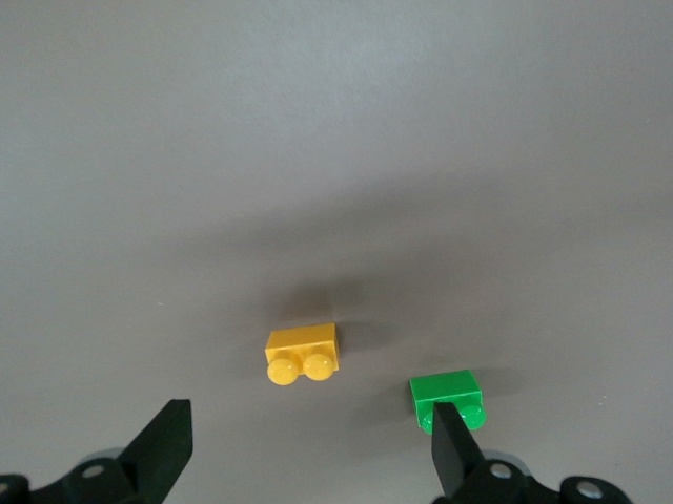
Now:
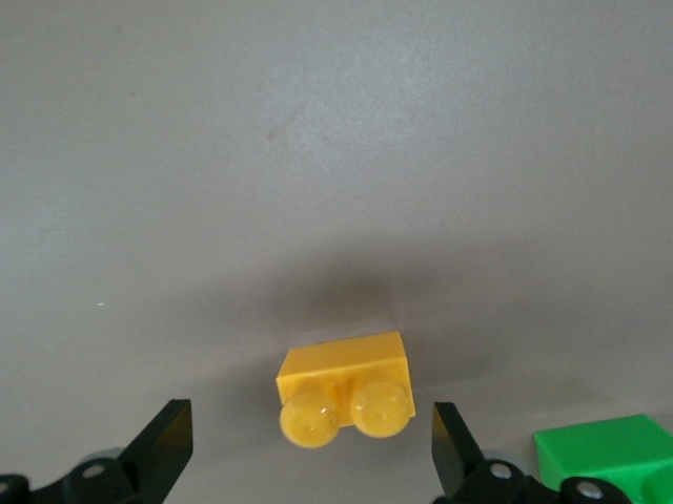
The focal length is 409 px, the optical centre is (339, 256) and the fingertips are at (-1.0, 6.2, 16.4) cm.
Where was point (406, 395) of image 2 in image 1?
[332, 360]
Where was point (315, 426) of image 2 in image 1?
[285, 375]
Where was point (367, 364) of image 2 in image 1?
[314, 344]
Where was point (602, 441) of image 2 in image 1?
[441, 383]
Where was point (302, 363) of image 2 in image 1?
[279, 341]
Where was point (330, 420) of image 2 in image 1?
[293, 372]
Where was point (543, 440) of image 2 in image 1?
[412, 383]
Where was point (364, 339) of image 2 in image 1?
[314, 328]
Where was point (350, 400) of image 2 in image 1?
[303, 362]
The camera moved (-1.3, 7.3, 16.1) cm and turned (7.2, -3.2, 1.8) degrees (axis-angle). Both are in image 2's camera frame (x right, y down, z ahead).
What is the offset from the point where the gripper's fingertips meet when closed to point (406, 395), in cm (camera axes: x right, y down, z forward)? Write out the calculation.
In image 1: (332, 360)
Lens distortion: small
With the camera's turn undone = (332, 360) rotated by (-7.2, 3.2, -1.8) degrees = (359, 417)
Shift in x = 359 - 406 = -47 px
Pixels from centre = 359 - 339 = 20 px
Depth = (focal length * move right - pixels from centre * move ahead) / shift = (409 * (-1.3) - 20 * 16.1) / (-47) = (-531.7 - 322) / (-47) = -853.7 / (-47) = 18.2 cm
Right of the camera = (x - centre x) * depth / focal length = (406 - 339) * 18.2 / 409 = 3.0 cm
Down from the camera = (y - centre y) * depth / focal length = (395 - 256) * 18.2 / 409 = 6.2 cm
From the fingertips = (right, down, depth) - fingertips = (3.0, 6.2, 18.2) - (-1.0, 6.2, 16.4) = (4.0, 0.0, 1.8) cm
Is that point where the fingertips would close? no
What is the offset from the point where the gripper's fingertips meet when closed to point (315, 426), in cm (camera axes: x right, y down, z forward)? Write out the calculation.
In image 1: (285, 375)
Lens distortion: small
With the camera's turn undone = (285, 375) rotated by (-7.2, 3.2, -1.8) degrees = (311, 434)
Shift in y = 434 - 426 = 8 px, too small to triangulate
Depth by eye: about 17.4 cm
Right of the camera = (x - centre x) * depth / focal length = (315 - 339) * 17.4 / 409 = -1.0 cm
Down from the camera = (y - centre y) * depth / focal length = (426 - 256) * 17.4 / 409 = 7.2 cm
From the fingertips = (right, down, depth) - fingertips = (-1.0, 7.2, 17.4) - (-1.0, 6.2, 16.4) = (0.0, 1.0, 1.0) cm
Is that point where the fingertips would close? maybe
